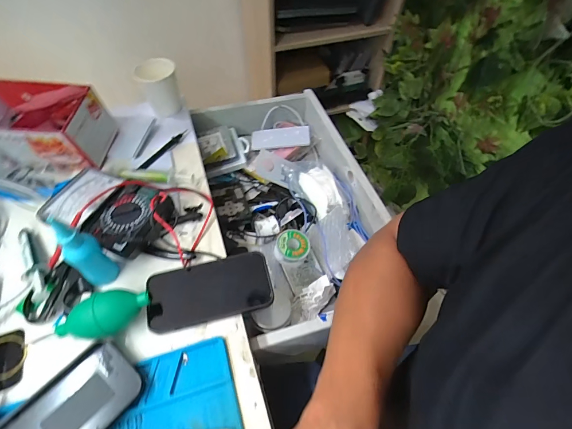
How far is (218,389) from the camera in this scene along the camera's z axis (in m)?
0.347

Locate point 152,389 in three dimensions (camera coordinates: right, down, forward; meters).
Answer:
(-0.140, 0.184, 0.350)

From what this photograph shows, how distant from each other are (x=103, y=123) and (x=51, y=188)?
13.1cm

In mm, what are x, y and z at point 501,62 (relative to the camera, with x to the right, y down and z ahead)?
(442, -311, 683)

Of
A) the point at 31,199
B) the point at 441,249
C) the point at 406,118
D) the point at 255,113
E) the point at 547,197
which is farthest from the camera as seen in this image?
the point at 406,118

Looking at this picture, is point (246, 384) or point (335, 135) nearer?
point (246, 384)

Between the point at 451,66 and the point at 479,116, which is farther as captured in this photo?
the point at 451,66

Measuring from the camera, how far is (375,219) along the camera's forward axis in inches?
21.52

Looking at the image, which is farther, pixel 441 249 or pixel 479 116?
pixel 479 116

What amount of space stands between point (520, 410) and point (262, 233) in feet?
1.321

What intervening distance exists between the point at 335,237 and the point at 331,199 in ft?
0.283

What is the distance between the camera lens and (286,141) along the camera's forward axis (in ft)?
2.212

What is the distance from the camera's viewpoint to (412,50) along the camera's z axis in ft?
3.017

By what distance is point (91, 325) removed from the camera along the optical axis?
1.171 feet

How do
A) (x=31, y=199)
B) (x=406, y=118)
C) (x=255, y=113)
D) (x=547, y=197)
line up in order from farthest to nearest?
(x=406, y=118) → (x=255, y=113) → (x=31, y=199) → (x=547, y=197)

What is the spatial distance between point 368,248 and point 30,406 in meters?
0.400

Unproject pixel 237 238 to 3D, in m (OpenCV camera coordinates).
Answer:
(-0.084, 0.042, 0.576)

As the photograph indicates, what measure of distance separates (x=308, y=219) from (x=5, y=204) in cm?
47.0

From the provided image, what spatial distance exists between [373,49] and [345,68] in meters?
0.114

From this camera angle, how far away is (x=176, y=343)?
38.3cm

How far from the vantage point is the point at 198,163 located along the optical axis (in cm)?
53.8

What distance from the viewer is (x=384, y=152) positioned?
1.131 metres

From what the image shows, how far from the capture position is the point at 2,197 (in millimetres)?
509
